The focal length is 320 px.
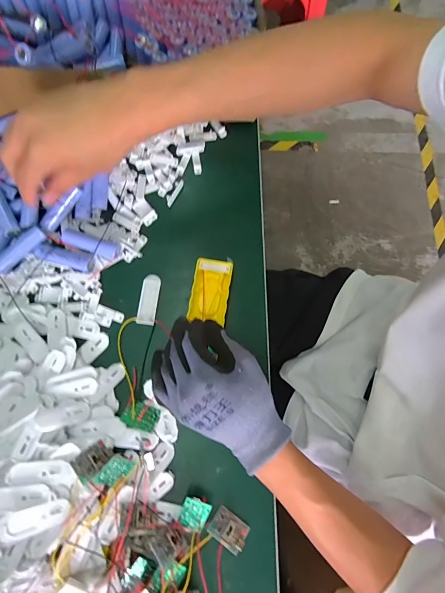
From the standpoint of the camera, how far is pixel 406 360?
343mm

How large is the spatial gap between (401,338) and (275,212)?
3.210 ft

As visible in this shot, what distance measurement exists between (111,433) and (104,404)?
0.03 meters

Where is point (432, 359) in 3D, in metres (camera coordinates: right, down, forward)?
(0.212, 0.064, 0.326)

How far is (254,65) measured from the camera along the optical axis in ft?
0.89

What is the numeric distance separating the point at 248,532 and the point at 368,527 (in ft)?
0.37

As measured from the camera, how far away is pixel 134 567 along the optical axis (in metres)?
0.30

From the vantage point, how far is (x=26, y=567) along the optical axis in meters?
0.27

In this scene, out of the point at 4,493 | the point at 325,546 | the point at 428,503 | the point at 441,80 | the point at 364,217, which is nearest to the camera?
the point at 441,80

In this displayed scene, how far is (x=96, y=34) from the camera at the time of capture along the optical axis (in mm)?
415

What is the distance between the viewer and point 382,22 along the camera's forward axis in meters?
0.28

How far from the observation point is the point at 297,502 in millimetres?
302

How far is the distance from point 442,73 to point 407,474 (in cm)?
39.2

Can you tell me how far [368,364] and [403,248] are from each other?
98.0 cm

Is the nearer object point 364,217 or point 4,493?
point 4,493

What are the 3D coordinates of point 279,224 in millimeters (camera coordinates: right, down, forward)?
(219, -274, 1234)

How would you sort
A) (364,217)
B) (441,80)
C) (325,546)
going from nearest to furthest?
(441,80)
(325,546)
(364,217)

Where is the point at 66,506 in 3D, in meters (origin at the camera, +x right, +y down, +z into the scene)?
(-0.140, 0.188, 0.289)

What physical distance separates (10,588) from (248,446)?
0.721ft

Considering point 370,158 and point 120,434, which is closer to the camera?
point 120,434

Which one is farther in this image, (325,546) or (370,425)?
(370,425)

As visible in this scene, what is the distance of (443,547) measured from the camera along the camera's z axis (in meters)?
0.30

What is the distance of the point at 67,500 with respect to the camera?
0.954ft
